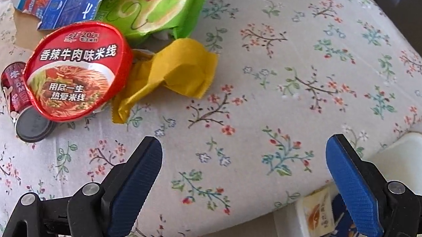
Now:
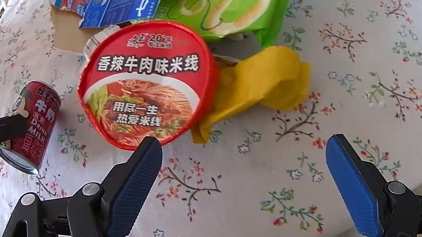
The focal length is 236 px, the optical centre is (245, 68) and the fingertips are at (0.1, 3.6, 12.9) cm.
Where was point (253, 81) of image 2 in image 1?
[159, 67]
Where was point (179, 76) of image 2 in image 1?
[101, 61]
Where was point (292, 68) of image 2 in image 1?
[193, 55]
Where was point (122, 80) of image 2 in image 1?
[57, 66]
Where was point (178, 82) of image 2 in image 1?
[100, 66]
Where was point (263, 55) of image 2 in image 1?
[171, 46]
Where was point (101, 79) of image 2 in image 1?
[42, 66]
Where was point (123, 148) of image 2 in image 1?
[54, 119]
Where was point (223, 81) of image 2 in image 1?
[142, 72]
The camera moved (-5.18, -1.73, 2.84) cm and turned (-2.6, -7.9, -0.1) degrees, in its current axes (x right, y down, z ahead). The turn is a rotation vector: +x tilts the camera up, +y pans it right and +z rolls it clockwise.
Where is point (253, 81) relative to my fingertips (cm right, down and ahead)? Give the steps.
Same point in image 1: (159, 67)
Lens distortion: small
Corrected for the turn = (159, 67) rotated by (2.6, 7.9, 0.1) degrees = (194, 56)
Parallax in x = 194 - 253 = -59 px
Pixels from centre = 194 - 245 = -51 px
Depth = (focal length * move right - pixels from centre * move ahead) / parallax = (236 * (-5.18) - (-51) * 2.84) / (-59) = (-1222.48 - (-144.84)) / (-59) = -1077.64 / (-59) = 18.3 cm
Right of the camera = (x - centre x) * depth / focal length = (253 - 245) * 18.3 / 236 = 0.6 cm
Down from the camera = (y - centre y) * depth / focal length = (81 - 68) * 18.3 / 236 = 1.0 cm
Offset = (right, down, depth) - fingertips = (0.6, 1.0, 18.3) - (0.1, 3.6, 12.9) = (0.5, -2.6, 5.4) cm
Between the fingers? no
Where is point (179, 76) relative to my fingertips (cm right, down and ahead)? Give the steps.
Same point in image 1: (101, 61)
Lens distortion: too large to triangulate
Depth ≈ 17.7 cm
Right of the camera ≈ -5.1 cm
Down from the camera ≈ 0.7 cm
Offset = (right, down, depth) - fingertips = (-5.1, 0.7, 17.7) - (0.1, 3.6, 12.9) = (-5.2, -2.9, 4.8) cm
Between the fingers? no
